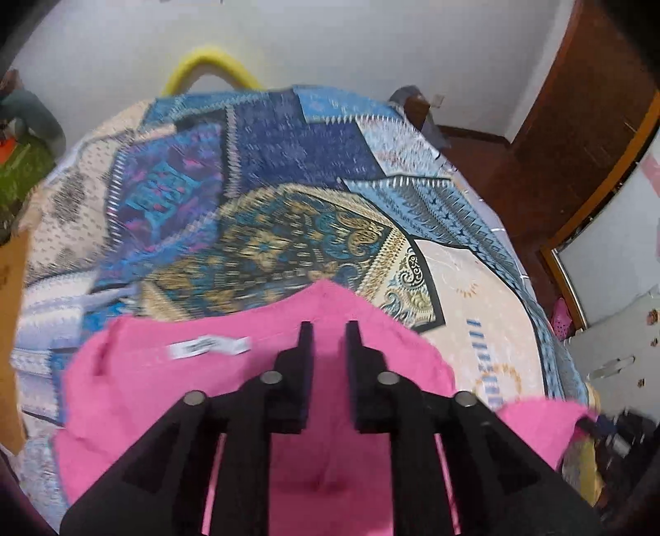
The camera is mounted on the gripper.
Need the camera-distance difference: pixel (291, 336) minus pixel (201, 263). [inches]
-1.5
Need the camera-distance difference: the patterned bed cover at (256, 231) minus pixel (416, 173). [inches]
-5.6
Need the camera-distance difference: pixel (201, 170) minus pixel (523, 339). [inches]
5.2
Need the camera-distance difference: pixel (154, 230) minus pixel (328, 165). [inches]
-3.1
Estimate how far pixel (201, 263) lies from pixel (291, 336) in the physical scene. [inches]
4.0
